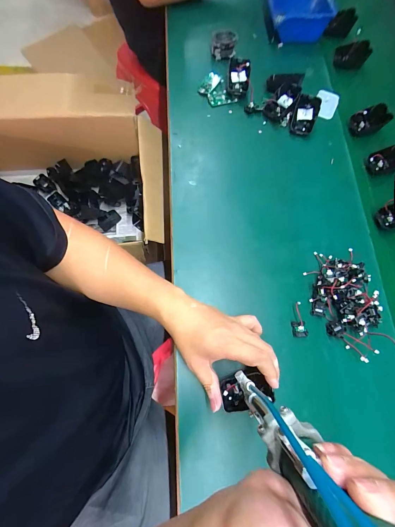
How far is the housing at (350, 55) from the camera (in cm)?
55.3
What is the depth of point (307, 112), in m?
0.495
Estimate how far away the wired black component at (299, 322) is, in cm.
40.3
